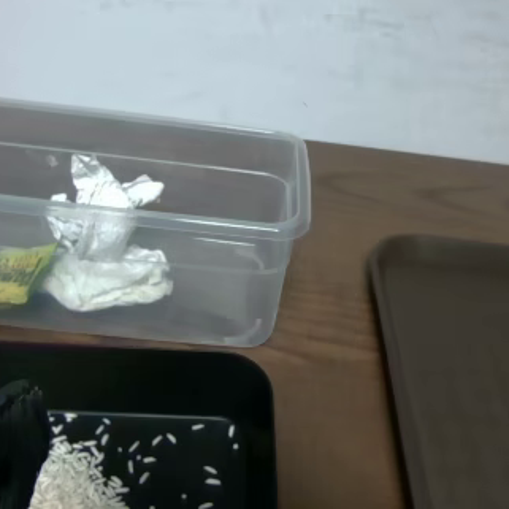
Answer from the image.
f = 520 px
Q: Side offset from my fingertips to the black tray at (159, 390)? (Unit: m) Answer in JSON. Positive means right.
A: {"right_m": -0.064}
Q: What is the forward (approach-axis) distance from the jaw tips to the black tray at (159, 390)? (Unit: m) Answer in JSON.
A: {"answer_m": 0.133}
